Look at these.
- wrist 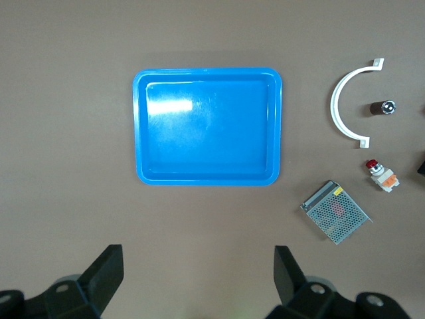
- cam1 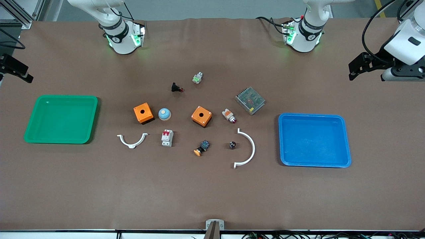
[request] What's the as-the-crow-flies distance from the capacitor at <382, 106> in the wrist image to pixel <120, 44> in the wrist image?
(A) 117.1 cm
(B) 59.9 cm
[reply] (B)
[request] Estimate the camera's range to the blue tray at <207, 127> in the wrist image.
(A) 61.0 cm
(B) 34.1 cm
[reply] (A)
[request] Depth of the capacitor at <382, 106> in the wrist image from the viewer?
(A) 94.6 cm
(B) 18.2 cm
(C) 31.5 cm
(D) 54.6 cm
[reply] (D)
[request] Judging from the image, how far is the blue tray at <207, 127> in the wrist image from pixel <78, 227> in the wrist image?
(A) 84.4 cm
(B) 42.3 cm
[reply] (B)
